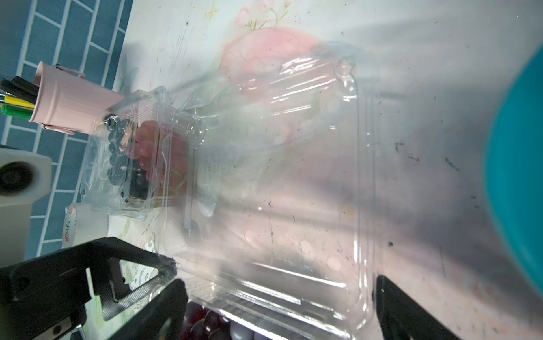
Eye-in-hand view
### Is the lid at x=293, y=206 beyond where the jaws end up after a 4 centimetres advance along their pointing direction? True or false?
true

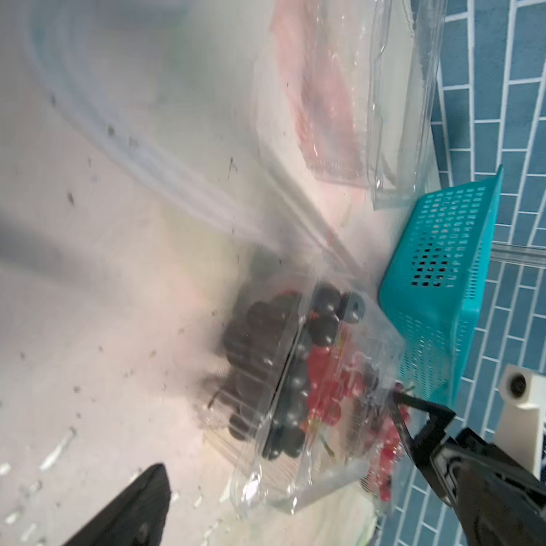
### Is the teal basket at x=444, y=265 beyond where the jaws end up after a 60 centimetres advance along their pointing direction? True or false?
false

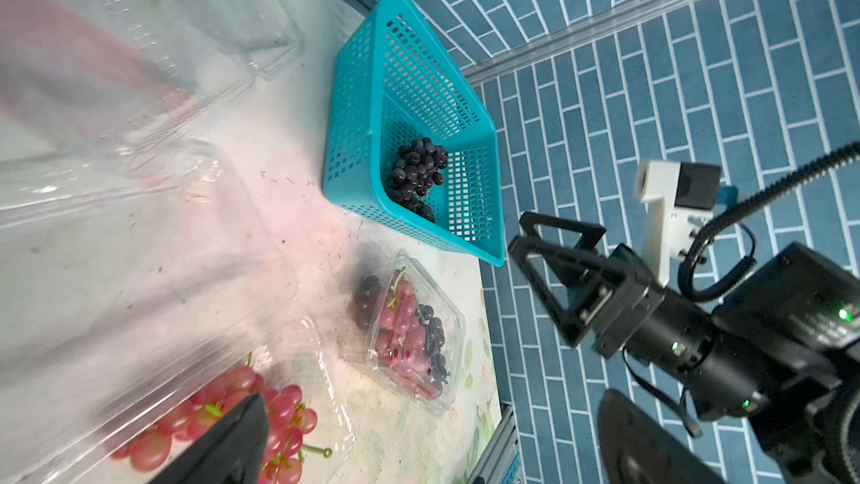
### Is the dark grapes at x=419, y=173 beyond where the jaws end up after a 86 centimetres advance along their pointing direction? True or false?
false

